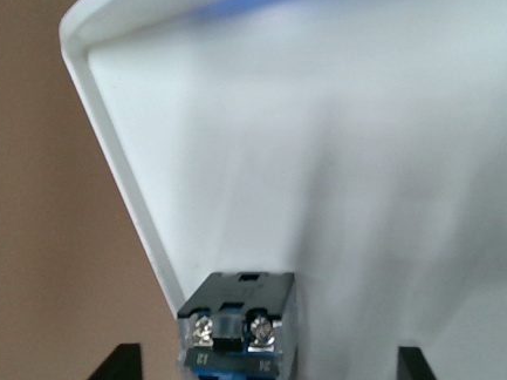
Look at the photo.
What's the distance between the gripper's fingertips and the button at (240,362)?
approx. 3.5 cm

